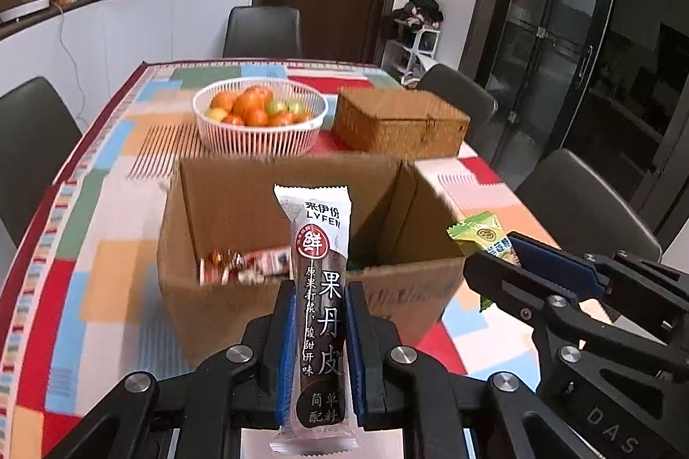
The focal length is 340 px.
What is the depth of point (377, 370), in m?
0.077
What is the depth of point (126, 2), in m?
1.367
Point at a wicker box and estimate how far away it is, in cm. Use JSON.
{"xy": [405, 124], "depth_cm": 56.7}
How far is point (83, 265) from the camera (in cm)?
33.9
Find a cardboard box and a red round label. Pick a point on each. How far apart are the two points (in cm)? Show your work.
Cardboard box: pixel (222, 203), depth ~ 31.9 cm
Red round label: pixel (313, 245), depth ~ 11.9 cm
Difference across the image ~ 9.5 cm
Depth difference = 31.9 - 11.9 = 20.0 cm
Straight-line distance = sqrt(difference across the image**2 + depth difference**2) = sqrt(9.5**2 + 20.0**2) = 22.1 cm
